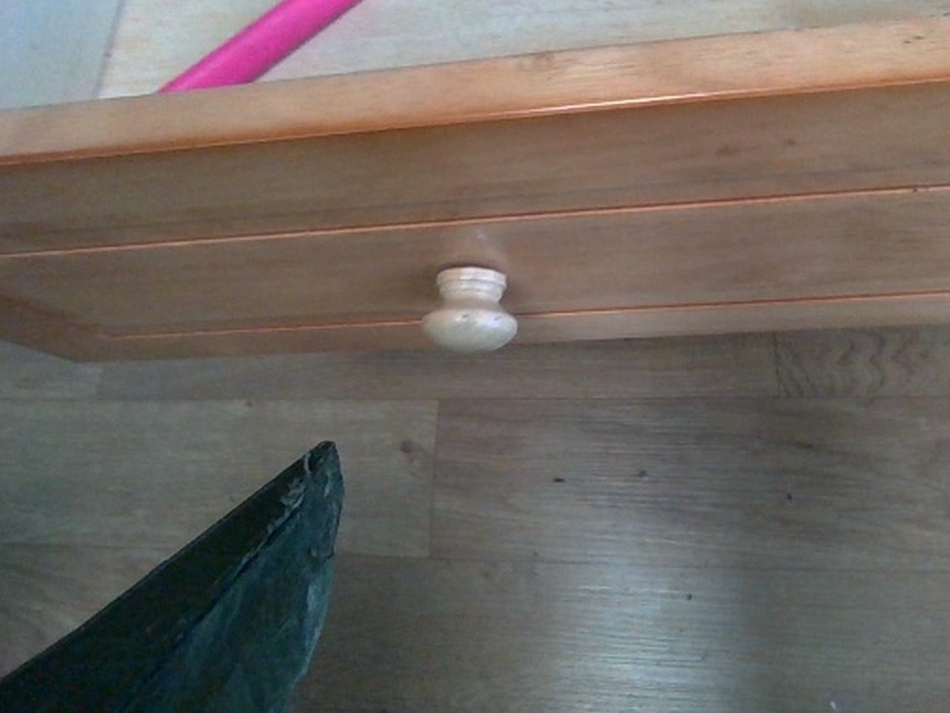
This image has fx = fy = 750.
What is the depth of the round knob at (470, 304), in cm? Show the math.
True span ≈ 2.2 cm
Edge pixels: (470, 266), (470, 351)
Span in the image = 351 - 266 = 85 px
Depth = focal length * true span / span in the image = 750 * 2.2 / 85 = 19.4 cm
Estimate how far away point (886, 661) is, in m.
0.446
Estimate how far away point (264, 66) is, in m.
0.283
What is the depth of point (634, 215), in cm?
17.1
